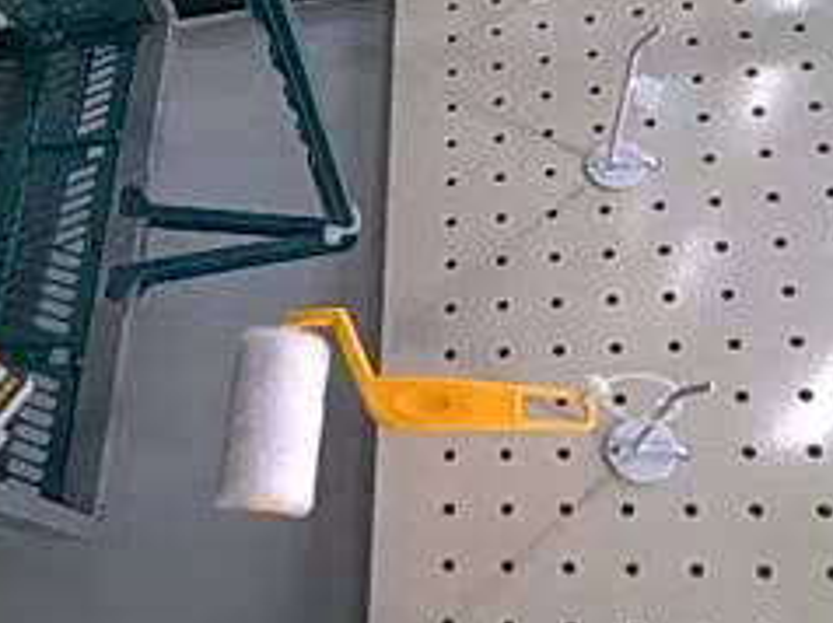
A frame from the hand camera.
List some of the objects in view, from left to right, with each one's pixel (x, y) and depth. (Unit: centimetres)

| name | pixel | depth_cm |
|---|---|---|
| yellow paint roller | [278, 383] | 32.6 |
| metal pegboard hook | [617, 162] | 43.2 |
| metal pegboard hook | [638, 449] | 37.3 |

